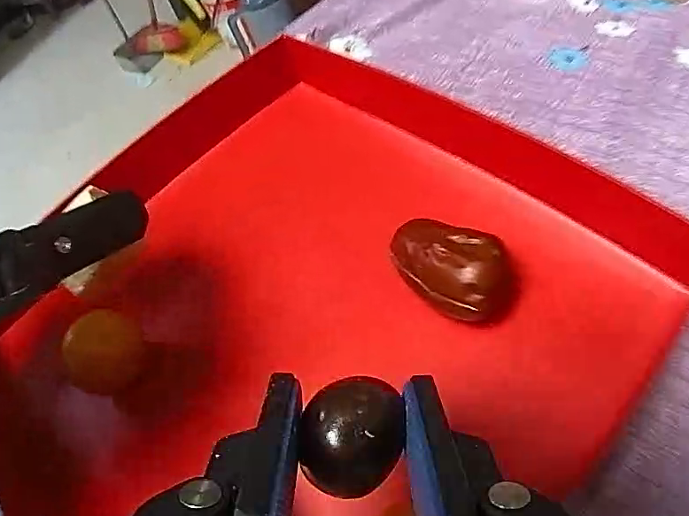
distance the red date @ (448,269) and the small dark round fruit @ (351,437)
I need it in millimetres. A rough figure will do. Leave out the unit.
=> 81
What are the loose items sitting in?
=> They're in a shallow red tray with raised sides.
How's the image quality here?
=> Somewhat soft and blurry
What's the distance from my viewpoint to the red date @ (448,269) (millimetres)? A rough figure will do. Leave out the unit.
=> 174
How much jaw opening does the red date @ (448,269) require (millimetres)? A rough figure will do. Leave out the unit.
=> 29
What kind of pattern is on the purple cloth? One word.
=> Floral
